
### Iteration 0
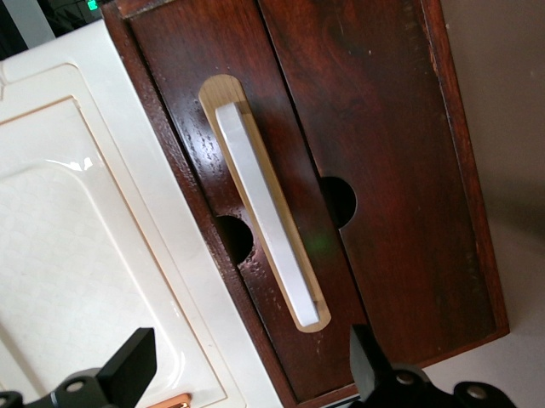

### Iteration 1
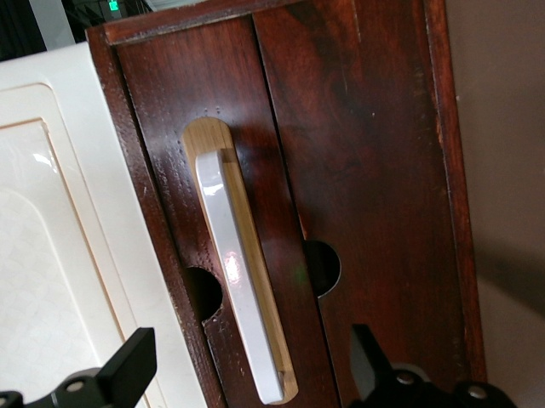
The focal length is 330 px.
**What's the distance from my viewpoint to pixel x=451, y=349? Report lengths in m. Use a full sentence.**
Pixel x=451, y=349 lies at roughly 0.242m from the camera.

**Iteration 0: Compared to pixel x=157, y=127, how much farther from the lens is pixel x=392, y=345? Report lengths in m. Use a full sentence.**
The distance from the camera to pixel x=392, y=345 exceeds that to pixel x=157, y=127 by 0.056m.

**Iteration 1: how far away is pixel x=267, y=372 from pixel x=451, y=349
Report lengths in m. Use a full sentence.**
In the real scene, pixel x=451, y=349 and pixel x=267, y=372 are separated by 0.140m, point to point.

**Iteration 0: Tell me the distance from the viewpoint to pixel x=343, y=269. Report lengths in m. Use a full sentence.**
Pixel x=343, y=269 has a depth from the camera of 0.261m.

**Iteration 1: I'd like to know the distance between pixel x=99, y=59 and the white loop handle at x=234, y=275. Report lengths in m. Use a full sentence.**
The distance of pixel x=99, y=59 from the white loop handle at x=234, y=275 is about 0.147m.

